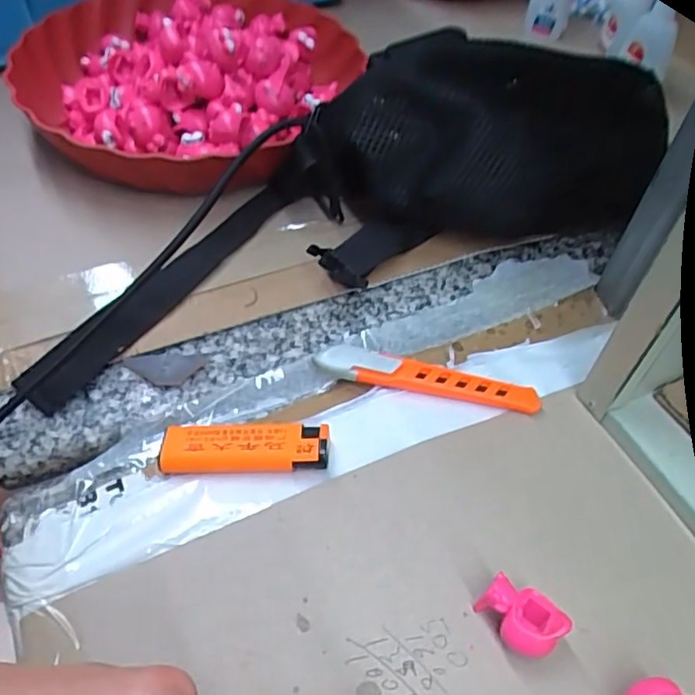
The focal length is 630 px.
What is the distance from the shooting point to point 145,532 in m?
0.283

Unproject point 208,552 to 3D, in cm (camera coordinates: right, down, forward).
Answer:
(-6.2, 9.1, 28.0)

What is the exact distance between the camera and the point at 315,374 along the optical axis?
0.348m

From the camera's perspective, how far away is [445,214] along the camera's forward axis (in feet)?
1.260

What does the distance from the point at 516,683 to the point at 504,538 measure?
6.0 cm

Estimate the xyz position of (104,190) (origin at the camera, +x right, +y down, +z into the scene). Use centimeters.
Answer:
(-16.3, -10.6, 42.1)

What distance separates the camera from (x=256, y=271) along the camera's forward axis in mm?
386

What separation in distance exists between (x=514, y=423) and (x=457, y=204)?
13.5 cm

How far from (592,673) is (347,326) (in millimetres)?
211

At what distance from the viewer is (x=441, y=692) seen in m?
0.249

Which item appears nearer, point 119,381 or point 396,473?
point 396,473

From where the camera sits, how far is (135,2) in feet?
1.651

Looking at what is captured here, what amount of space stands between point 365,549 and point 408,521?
0.078 ft

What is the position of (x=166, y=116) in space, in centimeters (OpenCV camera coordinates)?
(-11.9, -15.2, 41.2)

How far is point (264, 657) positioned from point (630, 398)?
0.221m

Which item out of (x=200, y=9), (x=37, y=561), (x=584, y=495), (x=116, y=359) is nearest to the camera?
(x=37, y=561)

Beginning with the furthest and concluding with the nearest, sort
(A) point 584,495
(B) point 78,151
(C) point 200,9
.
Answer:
(C) point 200,9
(B) point 78,151
(A) point 584,495

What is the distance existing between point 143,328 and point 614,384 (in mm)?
252

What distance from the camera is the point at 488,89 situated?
1.177 ft

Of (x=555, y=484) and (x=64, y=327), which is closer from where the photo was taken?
(x=555, y=484)

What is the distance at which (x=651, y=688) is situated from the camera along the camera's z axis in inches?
9.14

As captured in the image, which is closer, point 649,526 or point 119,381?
point 649,526

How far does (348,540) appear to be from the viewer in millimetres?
285
